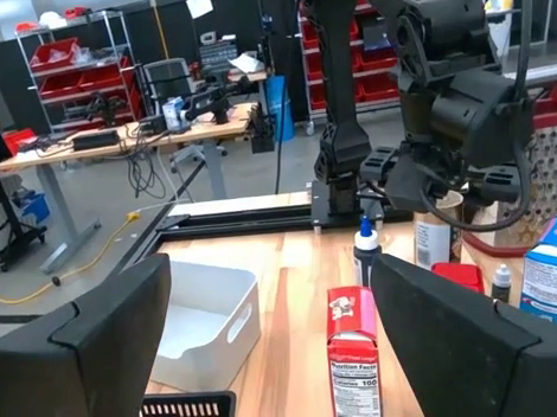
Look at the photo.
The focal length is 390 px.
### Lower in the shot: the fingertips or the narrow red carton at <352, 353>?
the narrow red carton at <352, 353>

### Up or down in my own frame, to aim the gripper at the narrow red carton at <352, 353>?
down

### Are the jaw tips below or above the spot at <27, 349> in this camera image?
above

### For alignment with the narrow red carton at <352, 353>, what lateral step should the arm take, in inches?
3 inches right

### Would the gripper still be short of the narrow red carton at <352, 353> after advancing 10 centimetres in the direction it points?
yes

